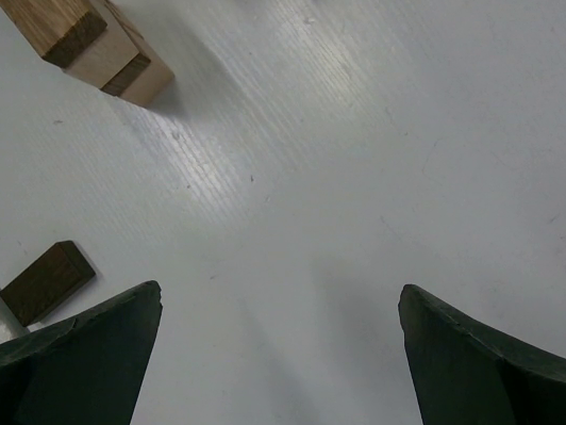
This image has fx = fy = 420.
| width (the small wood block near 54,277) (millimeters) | 32 |
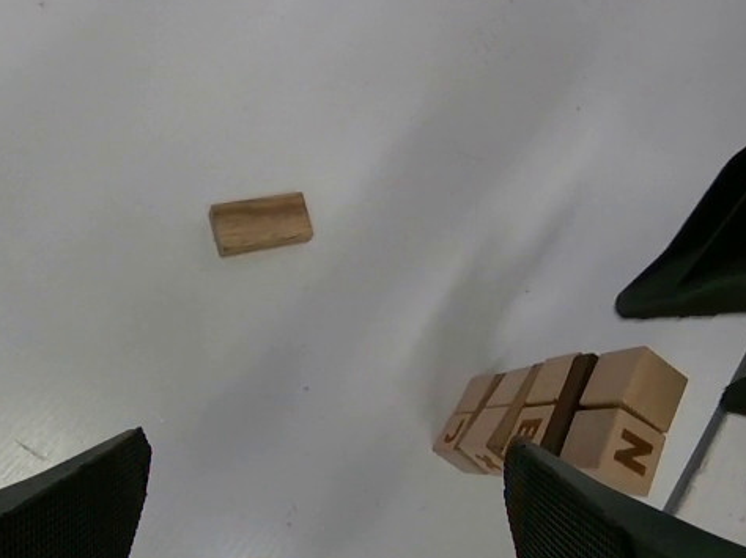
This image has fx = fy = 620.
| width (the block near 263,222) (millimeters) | 32 |
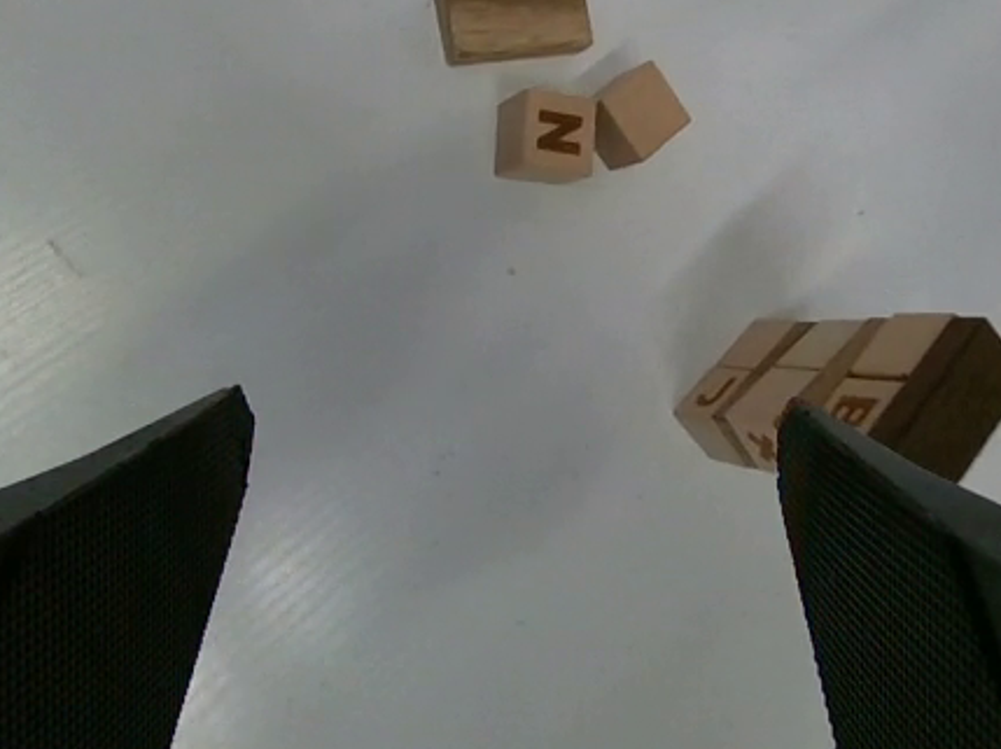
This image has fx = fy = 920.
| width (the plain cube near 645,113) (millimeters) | 35 |
